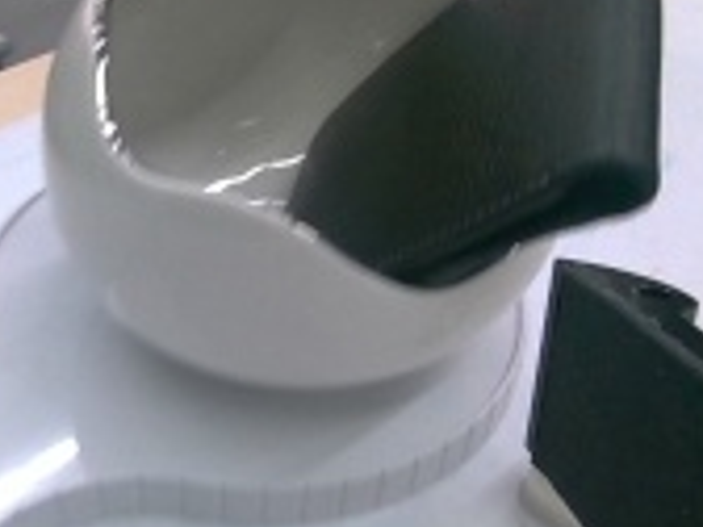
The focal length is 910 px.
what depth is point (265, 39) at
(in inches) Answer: 11.2 in
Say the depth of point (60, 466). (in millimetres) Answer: 218 mm
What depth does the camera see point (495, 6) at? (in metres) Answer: 0.242 m
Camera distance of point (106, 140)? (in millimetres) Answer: 189 mm
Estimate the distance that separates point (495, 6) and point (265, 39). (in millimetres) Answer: 75 mm
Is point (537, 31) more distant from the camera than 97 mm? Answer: Yes
